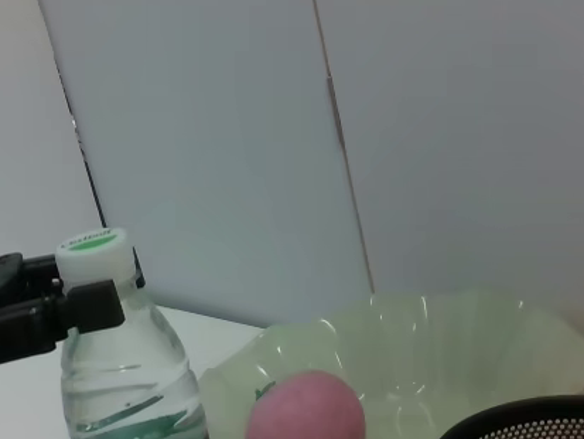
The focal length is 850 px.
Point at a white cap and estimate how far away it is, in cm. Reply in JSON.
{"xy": [95, 255], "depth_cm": 35.4}
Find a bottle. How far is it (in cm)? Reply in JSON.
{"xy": [136, 421], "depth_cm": 36.2}
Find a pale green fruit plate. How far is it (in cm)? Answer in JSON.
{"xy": [431, 360], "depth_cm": 53.6}
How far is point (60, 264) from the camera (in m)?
0.36
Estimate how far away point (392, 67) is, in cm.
52.2
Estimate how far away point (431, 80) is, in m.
0.50
